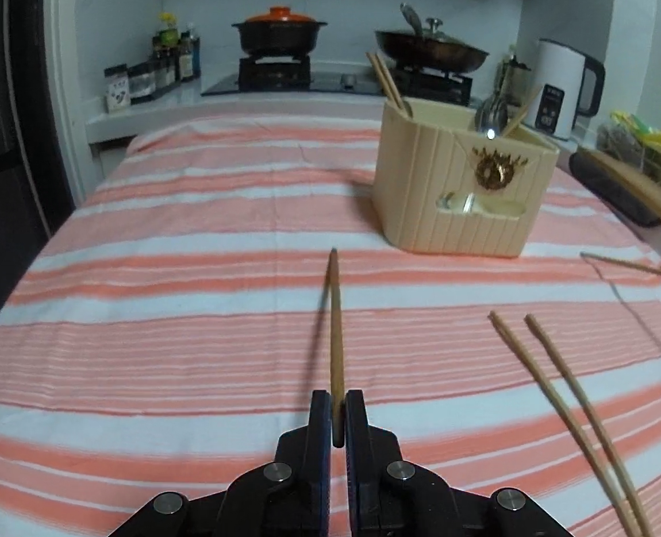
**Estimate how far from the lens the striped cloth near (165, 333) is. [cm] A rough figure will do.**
23

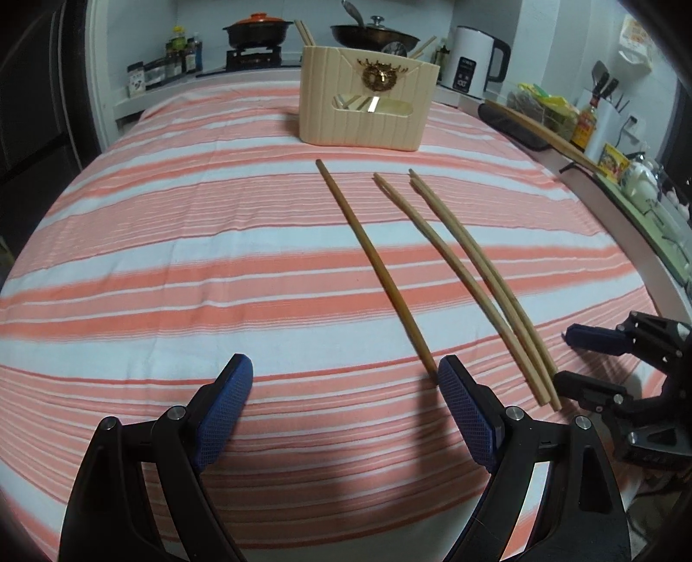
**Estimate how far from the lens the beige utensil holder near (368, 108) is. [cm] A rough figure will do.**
26

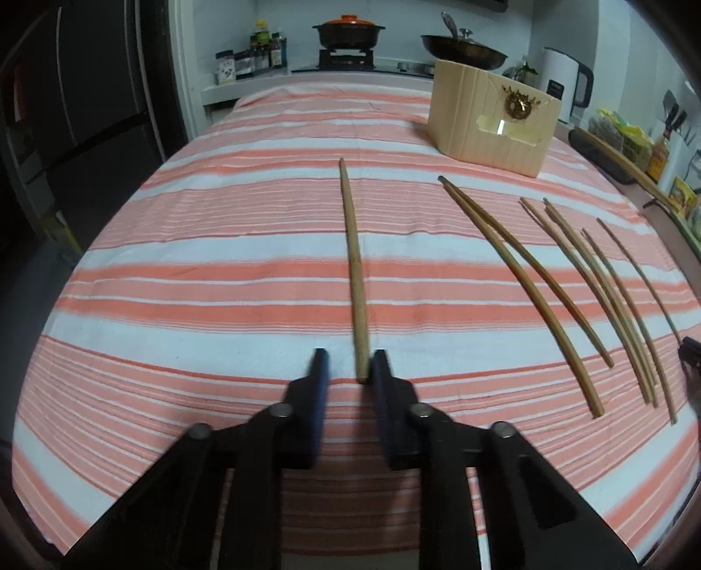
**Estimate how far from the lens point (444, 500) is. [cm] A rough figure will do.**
4

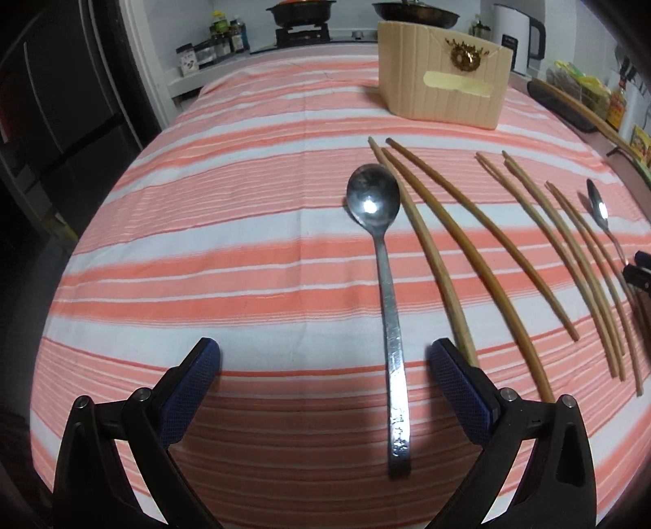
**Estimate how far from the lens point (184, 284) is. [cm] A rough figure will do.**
14

